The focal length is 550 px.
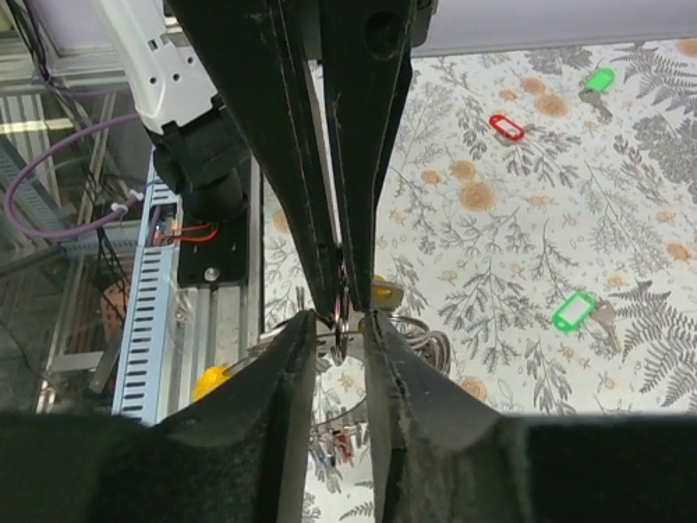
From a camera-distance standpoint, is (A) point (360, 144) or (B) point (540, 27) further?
(B) point (540, 27)

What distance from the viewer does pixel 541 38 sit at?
803 millimetres

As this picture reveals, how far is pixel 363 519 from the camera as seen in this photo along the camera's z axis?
42.7 cm

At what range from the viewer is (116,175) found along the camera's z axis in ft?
2.086

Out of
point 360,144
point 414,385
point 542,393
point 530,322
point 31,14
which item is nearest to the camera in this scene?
point 414,385

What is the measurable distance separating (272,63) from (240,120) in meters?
0.015

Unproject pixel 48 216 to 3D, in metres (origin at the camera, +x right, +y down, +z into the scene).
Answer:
(-0.336, -0.050, 0.602)

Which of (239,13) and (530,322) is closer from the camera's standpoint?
(239,13)

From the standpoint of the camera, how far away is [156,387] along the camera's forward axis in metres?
0.487

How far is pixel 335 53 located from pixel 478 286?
0.453 m

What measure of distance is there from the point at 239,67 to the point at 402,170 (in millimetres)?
522

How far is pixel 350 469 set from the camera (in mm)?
448

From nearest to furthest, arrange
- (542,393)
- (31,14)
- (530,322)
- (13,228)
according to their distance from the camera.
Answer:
(542,393) → (530,322) → (13,228) → (31,14)

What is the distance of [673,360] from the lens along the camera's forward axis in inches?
19.33

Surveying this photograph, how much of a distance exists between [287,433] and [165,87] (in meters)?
0.421

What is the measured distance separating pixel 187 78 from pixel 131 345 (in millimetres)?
248

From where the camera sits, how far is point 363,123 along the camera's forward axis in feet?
0.388

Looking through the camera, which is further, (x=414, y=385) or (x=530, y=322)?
(x=530, y=322)

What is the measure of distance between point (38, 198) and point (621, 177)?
2.164 feet

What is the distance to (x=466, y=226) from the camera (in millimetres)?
576

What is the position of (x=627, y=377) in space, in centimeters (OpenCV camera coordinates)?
(24.7, 10.2, 48.4)

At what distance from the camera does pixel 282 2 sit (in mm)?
102

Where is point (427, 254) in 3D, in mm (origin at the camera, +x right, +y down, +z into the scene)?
(80, -7, 558)
